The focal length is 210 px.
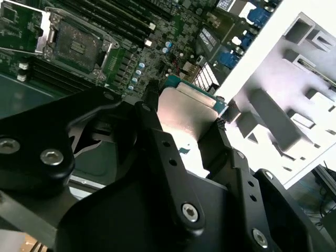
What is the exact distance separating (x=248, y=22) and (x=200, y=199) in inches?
6.89

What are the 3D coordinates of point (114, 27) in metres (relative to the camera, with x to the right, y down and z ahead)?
(-0.072, -0.135, 0.286)

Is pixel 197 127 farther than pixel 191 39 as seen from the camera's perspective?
No

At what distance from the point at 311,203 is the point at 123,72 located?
7.451 ft

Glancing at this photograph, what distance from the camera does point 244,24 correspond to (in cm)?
18.8

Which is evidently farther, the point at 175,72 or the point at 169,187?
the point at 175,72

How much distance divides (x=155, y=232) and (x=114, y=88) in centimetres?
30.3

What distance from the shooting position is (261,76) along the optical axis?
1.130 feet

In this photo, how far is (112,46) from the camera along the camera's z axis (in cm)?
29.9

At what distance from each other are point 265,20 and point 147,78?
193 mm

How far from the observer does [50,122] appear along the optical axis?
0.075m

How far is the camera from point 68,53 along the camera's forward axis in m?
0.304

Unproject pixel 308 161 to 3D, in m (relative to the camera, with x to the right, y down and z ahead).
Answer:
(0.321, 0.082, 0.466)

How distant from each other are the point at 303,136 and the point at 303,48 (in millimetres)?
159

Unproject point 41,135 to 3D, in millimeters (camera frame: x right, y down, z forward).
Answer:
(-41, 4, 68)

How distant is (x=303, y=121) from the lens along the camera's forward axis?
15.15 inches

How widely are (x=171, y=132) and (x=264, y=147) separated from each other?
14.23 inches

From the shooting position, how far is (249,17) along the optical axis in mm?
181

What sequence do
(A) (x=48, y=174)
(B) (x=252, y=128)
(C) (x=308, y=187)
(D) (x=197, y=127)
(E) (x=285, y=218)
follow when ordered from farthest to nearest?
(C) (x=308, y=187) → (B) (x=252, y=128) → (D) (x=197, y=127) → (E) (x=285, y=218) → (A) (x=48, y=174)

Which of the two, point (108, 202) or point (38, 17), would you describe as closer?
point (108, 202)

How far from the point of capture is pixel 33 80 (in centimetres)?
32.5

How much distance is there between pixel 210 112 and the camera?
14.2cm

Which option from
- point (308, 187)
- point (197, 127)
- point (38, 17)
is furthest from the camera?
point (308, 187)
